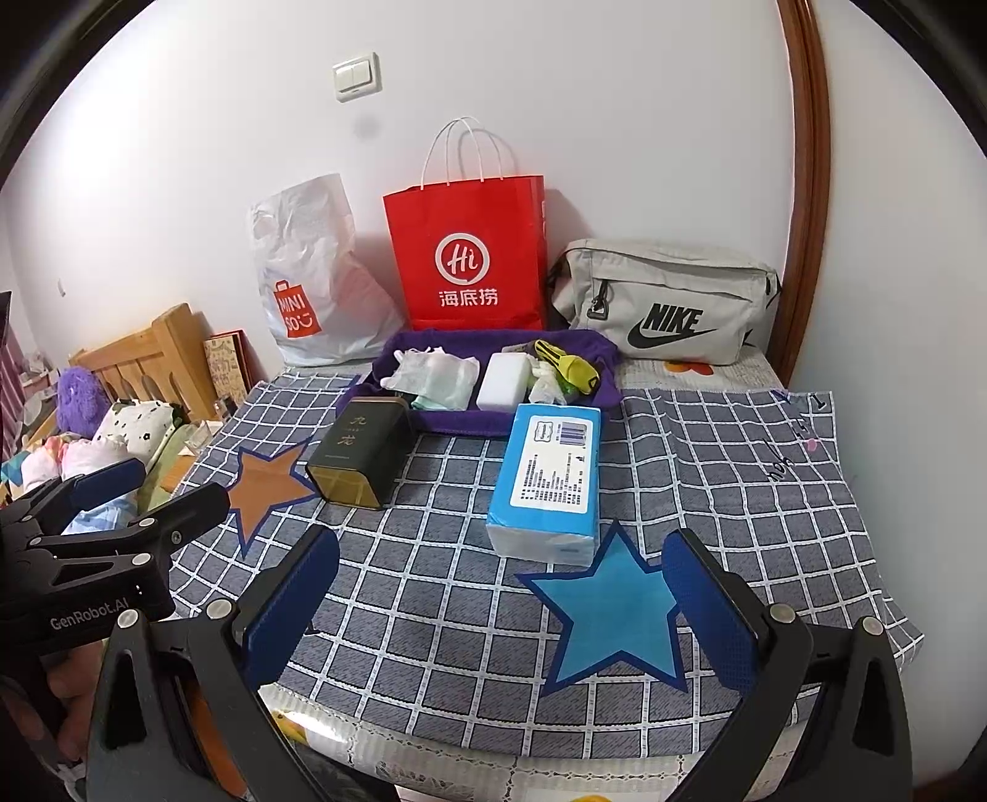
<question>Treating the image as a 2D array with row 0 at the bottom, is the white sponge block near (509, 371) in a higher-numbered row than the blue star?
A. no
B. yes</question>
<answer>B.</answer>
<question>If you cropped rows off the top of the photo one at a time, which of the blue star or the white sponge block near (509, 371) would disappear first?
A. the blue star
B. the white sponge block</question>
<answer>B.</answer>
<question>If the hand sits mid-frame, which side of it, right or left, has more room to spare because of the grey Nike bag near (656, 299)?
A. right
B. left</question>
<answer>B.</answer>
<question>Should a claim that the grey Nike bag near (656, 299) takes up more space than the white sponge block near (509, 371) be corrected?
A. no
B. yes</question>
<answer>A.</answer>
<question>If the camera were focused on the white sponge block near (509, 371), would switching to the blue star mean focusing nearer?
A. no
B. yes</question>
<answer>B.</answer>
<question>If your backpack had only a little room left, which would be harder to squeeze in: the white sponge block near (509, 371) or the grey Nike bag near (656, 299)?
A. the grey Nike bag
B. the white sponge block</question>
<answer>A.</answer>
